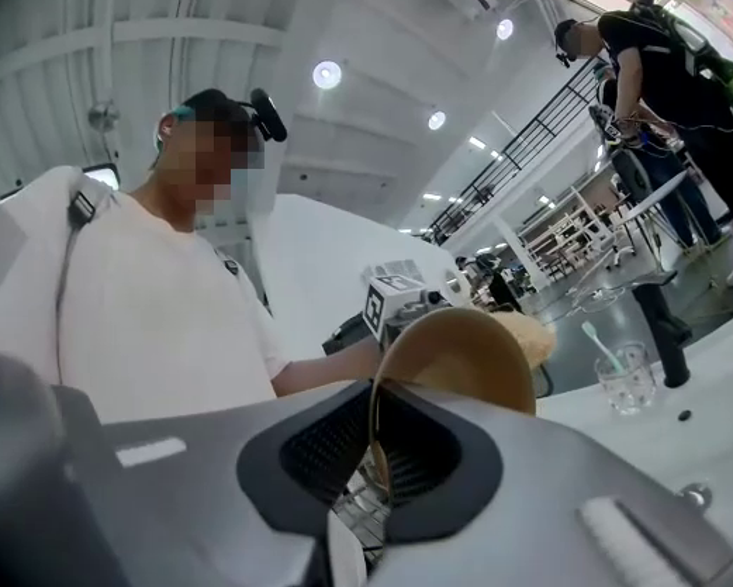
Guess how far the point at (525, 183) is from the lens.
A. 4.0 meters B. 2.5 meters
A

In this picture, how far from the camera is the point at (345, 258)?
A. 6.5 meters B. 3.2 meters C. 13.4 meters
B

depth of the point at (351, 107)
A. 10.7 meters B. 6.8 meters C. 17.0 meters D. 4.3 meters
D

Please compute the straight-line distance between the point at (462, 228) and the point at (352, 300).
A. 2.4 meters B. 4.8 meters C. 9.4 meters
B

